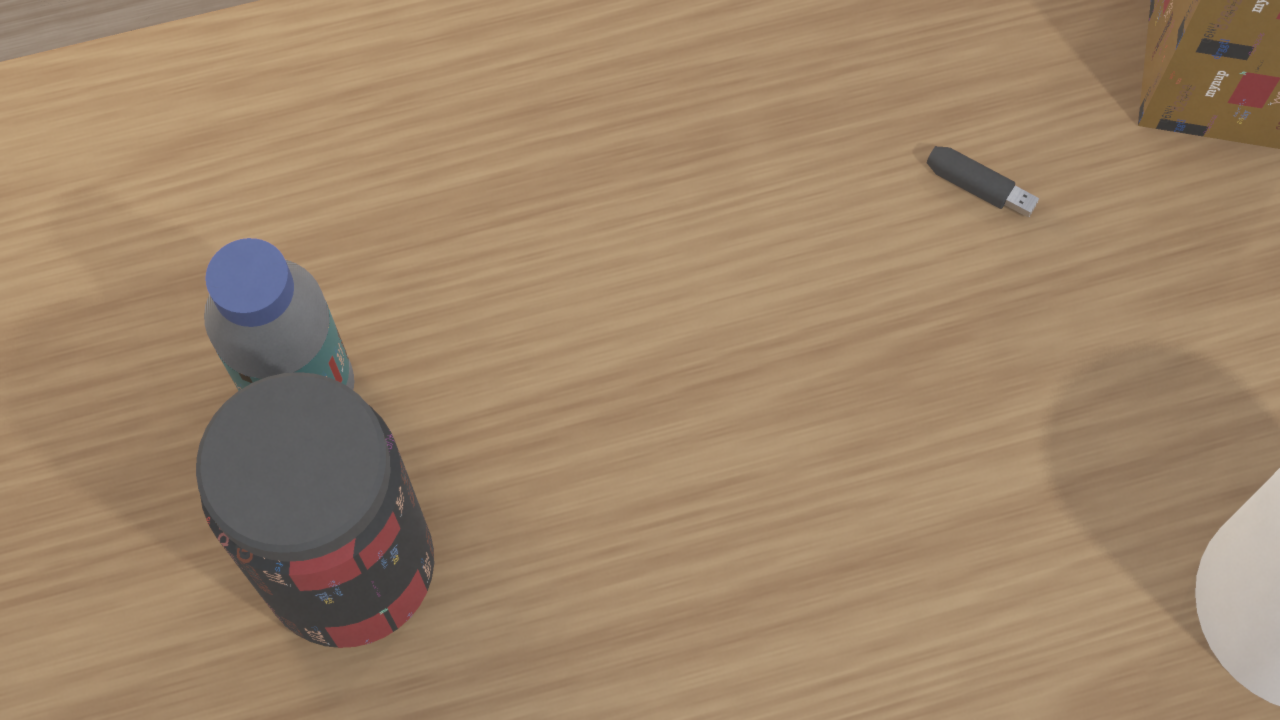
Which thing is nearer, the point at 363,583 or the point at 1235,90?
the point at 363,583

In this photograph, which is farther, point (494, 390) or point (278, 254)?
point (494, 390)

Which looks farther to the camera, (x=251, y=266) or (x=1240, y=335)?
(x=1240, y=335)

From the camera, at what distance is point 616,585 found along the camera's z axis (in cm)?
74.8

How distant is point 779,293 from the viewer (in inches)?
31.32

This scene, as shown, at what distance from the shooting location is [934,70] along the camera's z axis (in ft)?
2.743

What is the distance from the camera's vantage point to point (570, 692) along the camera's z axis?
732mm

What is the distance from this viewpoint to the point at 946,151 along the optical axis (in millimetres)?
806

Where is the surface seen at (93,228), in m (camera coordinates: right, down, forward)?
(-0.238, -0.057, 0.808)

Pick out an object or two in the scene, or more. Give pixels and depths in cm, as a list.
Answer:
- plug (980, 180): 80.1 cm

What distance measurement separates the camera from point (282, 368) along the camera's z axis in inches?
27.76

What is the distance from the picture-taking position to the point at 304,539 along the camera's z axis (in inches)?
24.25

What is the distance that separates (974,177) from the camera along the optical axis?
31.57 inches

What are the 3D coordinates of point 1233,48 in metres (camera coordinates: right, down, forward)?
(0.242, -0.127, 0.756)

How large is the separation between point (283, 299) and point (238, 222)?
14.1cm

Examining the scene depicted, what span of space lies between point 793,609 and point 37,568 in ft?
1.003

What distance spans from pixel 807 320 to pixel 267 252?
0.236 meters

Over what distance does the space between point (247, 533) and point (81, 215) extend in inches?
10.03
